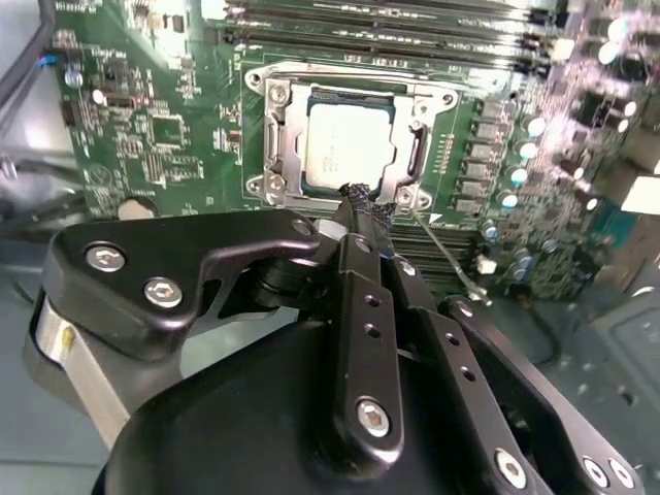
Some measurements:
Calculate the distance from the green board at pixel (156, 125) to the cpu cover at pixel (418, 145). (in centimeters)
13.4 cm

From where this photo was taken, how far away is the green board at pixel (156, 125) (centimeters)?
20.8 cm

Camera distance of the cpu cover at pixel (418, 145) (centimeters)?
20.8 cm

Relative to the camera, is the spot at (102, 278) nearer than the spot at (471, 359)? Return a boolean.
true

I want the depth gap: how far behind the spot at (101, 70) is the spot at (520, 269) (centimeters)?
5.0 cm

What's the depth of the spot at (638, 461) in this frame (centimeters)?
16.9 cm

From the camera, how far is the spot at (444, 140) (centimeters)?
21.0 cm

